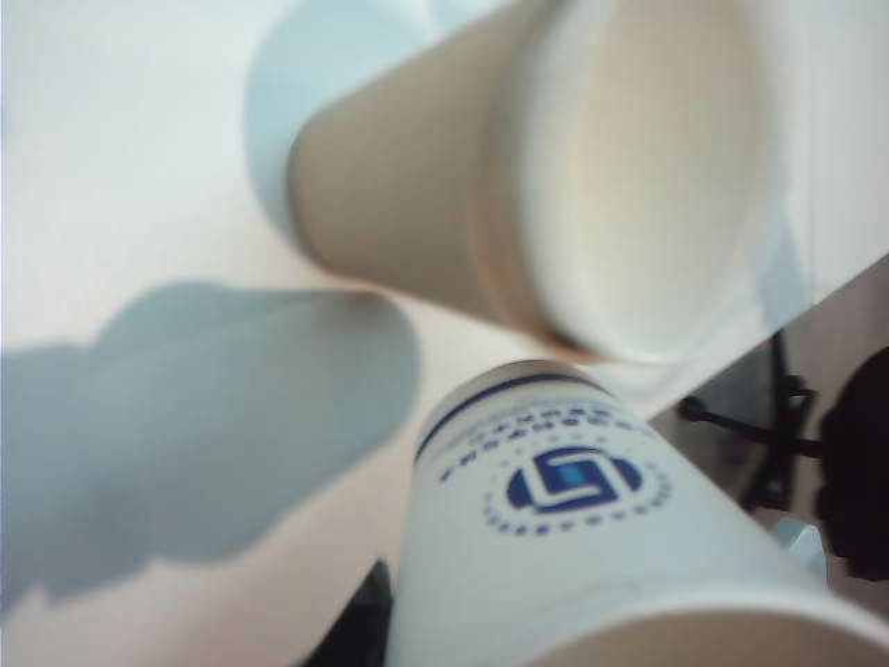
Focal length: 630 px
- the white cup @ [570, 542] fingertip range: 3.1 cm
